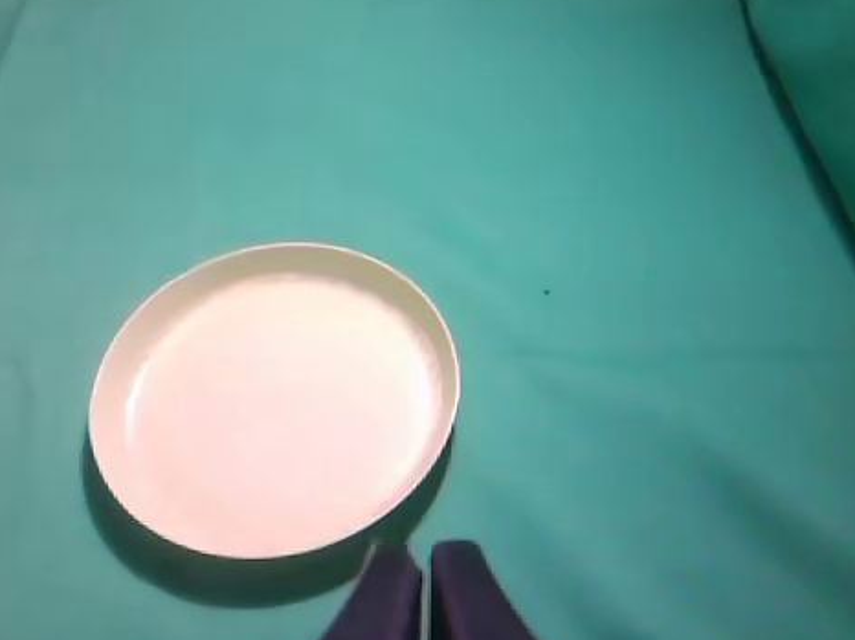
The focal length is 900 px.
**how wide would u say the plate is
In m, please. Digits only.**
0.185

